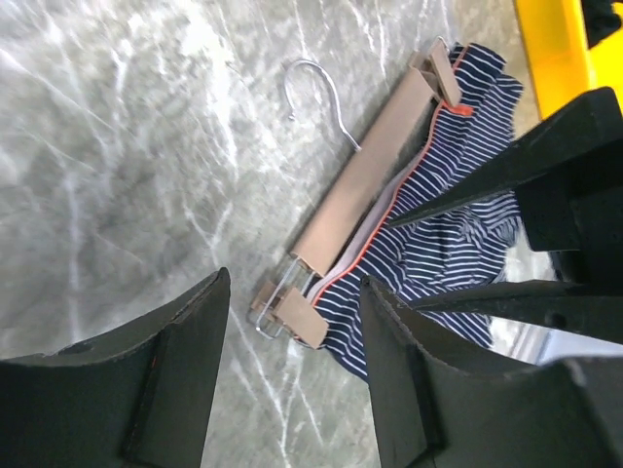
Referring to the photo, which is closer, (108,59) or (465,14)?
(108,59)

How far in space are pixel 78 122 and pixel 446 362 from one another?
19.0 cm

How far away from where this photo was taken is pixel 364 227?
281mm

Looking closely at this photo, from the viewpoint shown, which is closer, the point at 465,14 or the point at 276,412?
the point at 276,412

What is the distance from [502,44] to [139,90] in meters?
0.414

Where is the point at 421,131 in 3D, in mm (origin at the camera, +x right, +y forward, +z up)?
(100, 339, 94)

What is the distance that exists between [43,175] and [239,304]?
0.122 metres

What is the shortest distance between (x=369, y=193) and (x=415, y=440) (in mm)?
237

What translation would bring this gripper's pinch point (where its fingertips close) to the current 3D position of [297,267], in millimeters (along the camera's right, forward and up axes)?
(-3, 112, -4)

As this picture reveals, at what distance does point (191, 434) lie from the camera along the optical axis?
0.103m

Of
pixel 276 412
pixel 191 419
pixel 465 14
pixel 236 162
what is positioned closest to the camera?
pixel 191 419

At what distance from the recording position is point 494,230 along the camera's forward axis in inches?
16.05

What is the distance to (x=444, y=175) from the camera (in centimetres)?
32.2

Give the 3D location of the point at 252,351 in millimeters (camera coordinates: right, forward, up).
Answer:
(-36, 241, -73)

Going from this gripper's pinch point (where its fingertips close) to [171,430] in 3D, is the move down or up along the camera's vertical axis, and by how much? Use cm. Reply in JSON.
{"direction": "down", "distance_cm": 2.8}

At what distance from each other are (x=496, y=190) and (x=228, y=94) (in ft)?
0.518

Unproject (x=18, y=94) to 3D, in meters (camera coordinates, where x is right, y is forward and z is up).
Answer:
(-0.128, 0.165, 0.062)

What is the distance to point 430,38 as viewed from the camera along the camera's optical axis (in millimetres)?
346

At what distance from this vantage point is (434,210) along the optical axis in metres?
0.203

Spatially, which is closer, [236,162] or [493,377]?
[493,377]

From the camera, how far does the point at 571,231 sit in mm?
182

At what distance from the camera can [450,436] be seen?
6.0 cm

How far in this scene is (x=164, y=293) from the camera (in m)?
0.206

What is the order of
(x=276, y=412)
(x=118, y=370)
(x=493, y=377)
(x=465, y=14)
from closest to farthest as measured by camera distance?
1. (x=493, y=377)
2. (x=118, y=370)
3. (x=276, y=412)
4. (x=465, y=14)

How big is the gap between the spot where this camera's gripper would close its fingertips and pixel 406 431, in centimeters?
8.0

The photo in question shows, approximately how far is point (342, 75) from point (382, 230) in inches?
4.65

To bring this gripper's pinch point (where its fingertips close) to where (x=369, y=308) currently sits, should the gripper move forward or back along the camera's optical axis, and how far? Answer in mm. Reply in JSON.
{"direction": "back", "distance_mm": 24}
